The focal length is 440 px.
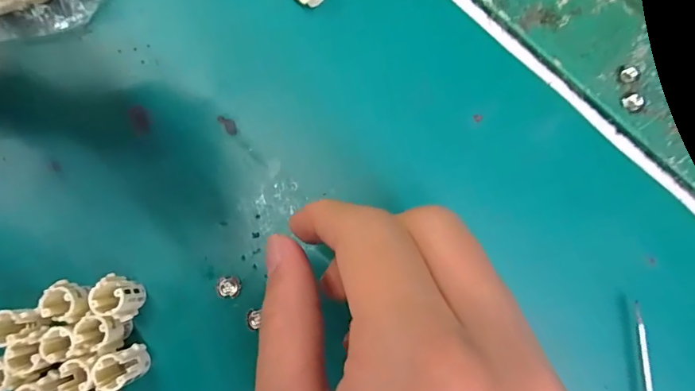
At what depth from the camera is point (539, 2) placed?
0.215 metres

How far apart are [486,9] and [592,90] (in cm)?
6.4

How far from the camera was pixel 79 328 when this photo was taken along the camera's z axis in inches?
7.13

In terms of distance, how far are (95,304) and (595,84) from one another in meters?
0.243

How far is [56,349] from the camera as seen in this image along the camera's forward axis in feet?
0.596

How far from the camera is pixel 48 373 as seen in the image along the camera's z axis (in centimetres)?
18.5

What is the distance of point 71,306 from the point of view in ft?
0.603

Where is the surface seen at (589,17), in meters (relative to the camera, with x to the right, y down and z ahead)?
(0.117, -0.086, 0.214)

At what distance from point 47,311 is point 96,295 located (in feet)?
0.068

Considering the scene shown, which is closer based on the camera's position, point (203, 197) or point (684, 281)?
point (684, 281)

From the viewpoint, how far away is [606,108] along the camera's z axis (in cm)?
20.7

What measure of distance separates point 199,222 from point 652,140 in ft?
0.740

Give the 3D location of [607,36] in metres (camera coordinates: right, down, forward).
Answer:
(0.124, -0.075, 0.211)

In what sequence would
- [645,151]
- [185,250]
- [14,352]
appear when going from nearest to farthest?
[14,352] < [645,151] < [185,250]

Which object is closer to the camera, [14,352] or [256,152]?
[14,352]

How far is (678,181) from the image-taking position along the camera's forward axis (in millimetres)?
201

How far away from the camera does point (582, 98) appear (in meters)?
0.210

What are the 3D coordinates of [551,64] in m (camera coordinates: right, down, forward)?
(0.098, -0.063, 0.212)

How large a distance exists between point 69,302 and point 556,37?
249 mm

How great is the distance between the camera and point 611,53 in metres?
0.210

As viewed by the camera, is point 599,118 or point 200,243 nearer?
point 599,118

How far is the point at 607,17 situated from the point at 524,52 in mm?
43

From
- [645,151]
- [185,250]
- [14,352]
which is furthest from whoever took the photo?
[185,250]
